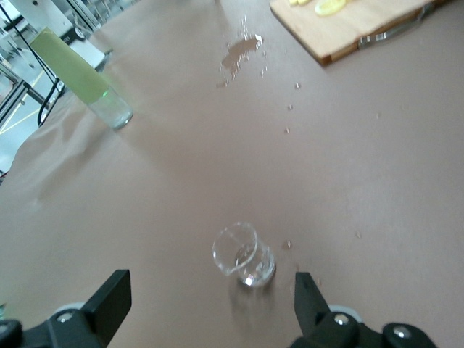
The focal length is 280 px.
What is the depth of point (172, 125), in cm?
57.5
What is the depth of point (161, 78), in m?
0.750
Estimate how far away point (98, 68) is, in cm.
108.6
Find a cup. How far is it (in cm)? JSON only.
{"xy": [241, 254], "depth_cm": 32.6}
